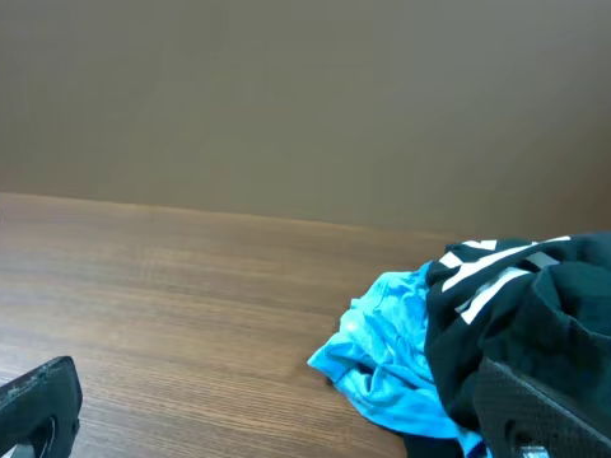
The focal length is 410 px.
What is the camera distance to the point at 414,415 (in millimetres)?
294

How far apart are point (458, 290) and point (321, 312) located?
0.18 m

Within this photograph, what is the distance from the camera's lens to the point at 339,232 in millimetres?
606

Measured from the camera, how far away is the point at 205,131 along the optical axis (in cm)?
60.8

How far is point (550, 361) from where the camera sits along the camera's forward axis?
0.592 ft

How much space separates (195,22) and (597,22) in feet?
1.59

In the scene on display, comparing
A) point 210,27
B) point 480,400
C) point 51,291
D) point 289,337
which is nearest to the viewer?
point 480,400

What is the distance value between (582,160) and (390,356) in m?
0.40

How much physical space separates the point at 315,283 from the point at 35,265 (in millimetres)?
346

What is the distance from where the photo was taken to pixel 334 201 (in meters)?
0.63

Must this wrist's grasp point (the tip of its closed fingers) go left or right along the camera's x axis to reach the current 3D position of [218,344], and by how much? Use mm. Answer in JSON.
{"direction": "left", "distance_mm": 77}

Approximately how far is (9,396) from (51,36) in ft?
2.23

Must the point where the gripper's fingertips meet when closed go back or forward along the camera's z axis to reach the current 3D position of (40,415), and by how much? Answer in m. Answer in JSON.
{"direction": "back", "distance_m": 0.019}

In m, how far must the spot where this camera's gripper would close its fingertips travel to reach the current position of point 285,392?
0.26

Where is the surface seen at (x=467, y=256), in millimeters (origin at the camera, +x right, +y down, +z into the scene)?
(120, 20, 310)

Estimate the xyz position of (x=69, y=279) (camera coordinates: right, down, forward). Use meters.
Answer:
(-0.275, 0.059, 0.467)

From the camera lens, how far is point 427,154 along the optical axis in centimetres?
57.4

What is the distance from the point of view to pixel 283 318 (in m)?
0.42

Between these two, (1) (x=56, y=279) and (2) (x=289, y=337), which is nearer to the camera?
(2) (x=289, y=337)

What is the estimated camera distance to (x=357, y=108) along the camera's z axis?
560 mm

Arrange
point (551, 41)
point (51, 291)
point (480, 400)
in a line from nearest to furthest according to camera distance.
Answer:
point (480, 400) → point (51, 291) → point (551, 41)

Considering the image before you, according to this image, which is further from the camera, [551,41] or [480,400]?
[551,41]

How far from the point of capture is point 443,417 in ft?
0.94

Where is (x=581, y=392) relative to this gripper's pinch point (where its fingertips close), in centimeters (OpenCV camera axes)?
(11.8, 3.3, 7.9)

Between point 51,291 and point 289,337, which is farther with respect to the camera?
point 51,291

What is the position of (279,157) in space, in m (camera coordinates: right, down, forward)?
(-0.039, -0.106, 0.609)

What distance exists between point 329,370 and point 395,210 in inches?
13.12
